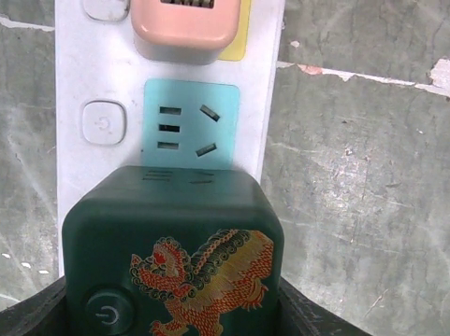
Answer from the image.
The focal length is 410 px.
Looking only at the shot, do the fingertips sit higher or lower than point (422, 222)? lower
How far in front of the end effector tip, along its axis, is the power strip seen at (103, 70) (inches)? 2.0
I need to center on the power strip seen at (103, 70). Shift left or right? left
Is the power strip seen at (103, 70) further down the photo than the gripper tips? no
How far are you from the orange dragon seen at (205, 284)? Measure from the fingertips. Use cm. 4.9
